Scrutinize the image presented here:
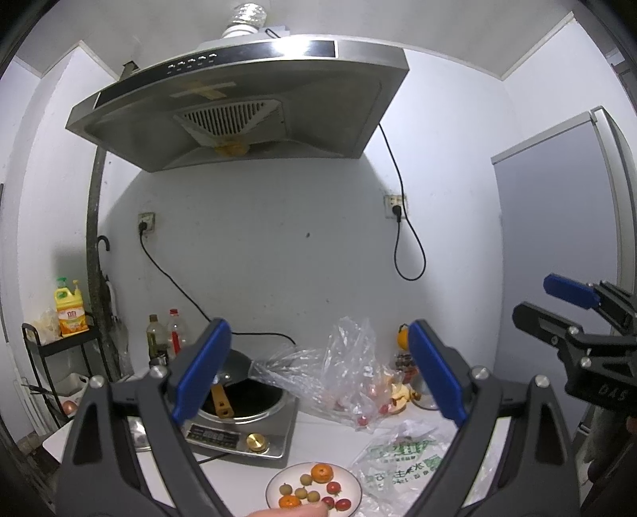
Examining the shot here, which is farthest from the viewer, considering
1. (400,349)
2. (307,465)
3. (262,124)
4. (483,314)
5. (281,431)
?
(483,314)

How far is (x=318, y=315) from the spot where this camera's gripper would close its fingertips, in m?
0.75

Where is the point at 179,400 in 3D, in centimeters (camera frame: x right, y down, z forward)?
(-4.7, 5.0, 6.3)

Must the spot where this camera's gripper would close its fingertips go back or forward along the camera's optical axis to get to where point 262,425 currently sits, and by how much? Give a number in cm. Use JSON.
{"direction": "forward", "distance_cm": 32.3}

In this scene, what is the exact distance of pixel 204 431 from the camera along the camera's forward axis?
407 millimetres

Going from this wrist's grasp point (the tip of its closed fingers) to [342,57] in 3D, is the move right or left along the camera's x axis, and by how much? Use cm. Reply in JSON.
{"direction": "right", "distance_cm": 4.9}

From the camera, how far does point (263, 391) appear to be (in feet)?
1.89

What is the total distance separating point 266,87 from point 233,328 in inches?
31.06

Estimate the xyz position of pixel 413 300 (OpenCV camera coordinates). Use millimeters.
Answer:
(366, 166, 871)

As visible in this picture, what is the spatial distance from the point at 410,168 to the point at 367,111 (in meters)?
0.42

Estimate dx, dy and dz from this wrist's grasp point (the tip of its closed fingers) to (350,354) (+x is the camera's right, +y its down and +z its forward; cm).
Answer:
(8.6, 21.3, 45.1)

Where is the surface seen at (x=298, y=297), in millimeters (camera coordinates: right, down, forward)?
(-66, 146, 854)

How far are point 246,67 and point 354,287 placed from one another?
29.51 inches

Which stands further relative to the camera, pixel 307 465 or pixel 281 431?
pixel 281 431

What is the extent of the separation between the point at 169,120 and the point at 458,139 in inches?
44.96

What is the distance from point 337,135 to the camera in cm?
70.6

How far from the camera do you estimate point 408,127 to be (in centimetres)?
87.9

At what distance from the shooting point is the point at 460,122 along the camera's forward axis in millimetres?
891

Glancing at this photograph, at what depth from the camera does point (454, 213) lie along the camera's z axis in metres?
0.88

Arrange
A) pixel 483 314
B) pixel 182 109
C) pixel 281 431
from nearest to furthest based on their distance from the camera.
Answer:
pixel 281 431, pixel 182 109, pixel 483 314

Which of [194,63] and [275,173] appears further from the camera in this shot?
[275,173]

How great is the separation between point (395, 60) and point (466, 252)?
31.66 inches

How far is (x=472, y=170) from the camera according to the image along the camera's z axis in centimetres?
88.9

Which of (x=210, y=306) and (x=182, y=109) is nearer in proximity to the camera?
(x=182, y=109)

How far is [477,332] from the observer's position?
2.892ft

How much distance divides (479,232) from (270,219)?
2.867 ft

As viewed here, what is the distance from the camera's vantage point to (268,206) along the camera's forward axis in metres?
0.85
